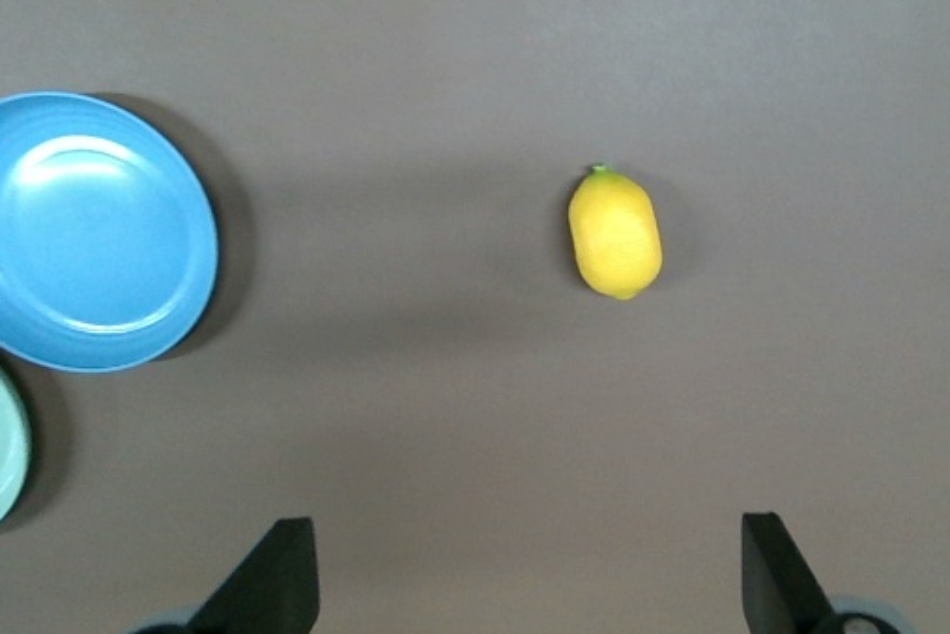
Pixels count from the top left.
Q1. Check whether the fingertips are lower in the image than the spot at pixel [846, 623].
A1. no

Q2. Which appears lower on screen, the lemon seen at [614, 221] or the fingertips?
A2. the fingertips

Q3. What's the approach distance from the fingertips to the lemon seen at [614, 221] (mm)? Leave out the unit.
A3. 317

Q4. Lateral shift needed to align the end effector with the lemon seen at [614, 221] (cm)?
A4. right 3.7

